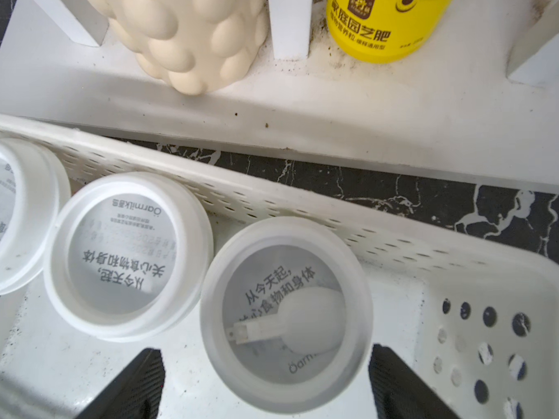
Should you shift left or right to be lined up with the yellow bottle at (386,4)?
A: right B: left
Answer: A
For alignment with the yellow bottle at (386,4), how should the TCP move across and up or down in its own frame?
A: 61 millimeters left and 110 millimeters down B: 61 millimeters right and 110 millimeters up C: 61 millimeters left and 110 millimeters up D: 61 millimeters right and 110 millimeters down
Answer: B
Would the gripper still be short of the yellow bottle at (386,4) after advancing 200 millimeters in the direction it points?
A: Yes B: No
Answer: B
